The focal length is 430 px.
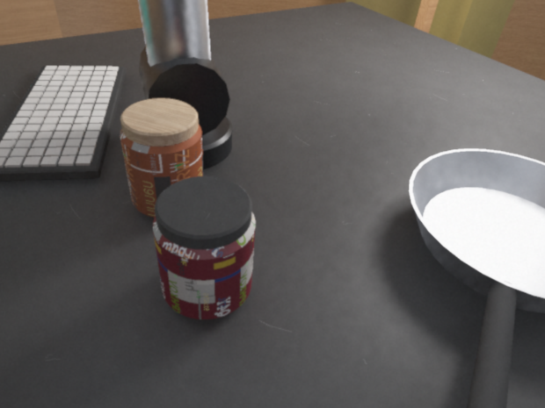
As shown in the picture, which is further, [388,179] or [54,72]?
[54,72]

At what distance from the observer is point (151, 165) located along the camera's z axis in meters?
0.412

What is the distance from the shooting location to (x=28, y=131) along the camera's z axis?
54.6 centimetres

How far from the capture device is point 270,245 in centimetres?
44.5

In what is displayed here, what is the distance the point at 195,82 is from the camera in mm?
467

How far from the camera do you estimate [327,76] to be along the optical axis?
788 mm

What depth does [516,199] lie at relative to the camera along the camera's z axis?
531 millimetres

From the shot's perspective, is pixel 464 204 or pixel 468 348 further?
pixel 464 204

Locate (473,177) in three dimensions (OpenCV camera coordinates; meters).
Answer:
(0.256, -0.034, 0.541)

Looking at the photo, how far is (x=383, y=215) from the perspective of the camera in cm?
49.5

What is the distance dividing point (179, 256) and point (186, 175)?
0.137 m

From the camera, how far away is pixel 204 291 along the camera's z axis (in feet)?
1.113

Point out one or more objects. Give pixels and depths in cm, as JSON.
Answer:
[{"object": "jar", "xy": [159, 148], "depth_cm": 40.4}]

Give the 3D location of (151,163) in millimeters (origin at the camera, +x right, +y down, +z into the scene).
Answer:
(-116, -39, 410)

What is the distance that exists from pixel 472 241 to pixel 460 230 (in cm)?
1.9

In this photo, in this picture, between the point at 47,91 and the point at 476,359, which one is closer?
the point at 476,359

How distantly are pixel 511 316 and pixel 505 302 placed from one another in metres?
0.014

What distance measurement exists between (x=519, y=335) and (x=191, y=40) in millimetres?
431
